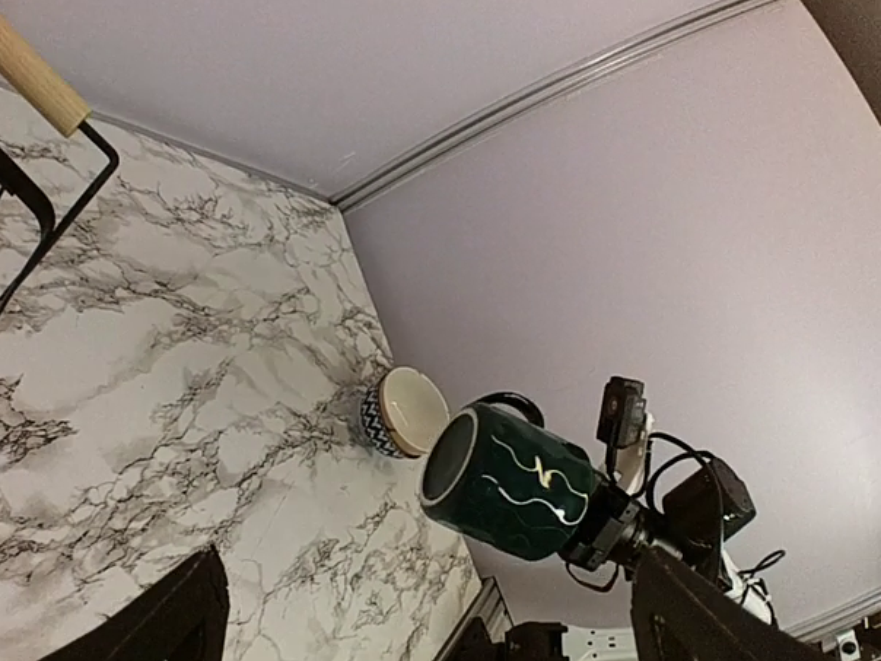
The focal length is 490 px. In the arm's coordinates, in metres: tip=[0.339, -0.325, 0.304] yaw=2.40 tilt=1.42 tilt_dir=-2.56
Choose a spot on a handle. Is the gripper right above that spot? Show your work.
Handle: at (29, 80)
Spot straight below the gripper: (17, 608)
Gap right in the picture ≈ -0.163 m (as if seen from straight overhead; perspective puts the point's pixel right of the landing spot)
Gap up in the picture ≈ 0.148 m
Picture right, in the arm's axes = (cos(yaw), sin(yaw)) = (cos(2.40), sin(2.40)) = (-0.737, 0.675)
Picture up, in the arm's axes = (-sin(yaw), cos(yaw)) = (-0.675, -0.737)
Move = gap right * picture right + gap up * picture up = -0.163 * (-0.737, 0.675) + 0.148 * (-0.675, -0.737) = (0.020, -0.219) m
Target = tip + move = (0.339, -0.325) + (0.020, -0.219) = (0.359, -0.544) m
Length of the move = sqrt(0.020^2 + (-0.219)^2) = 0.220 m
Lined up (within 0.02 m)? 0.220 >= 0.02, so no
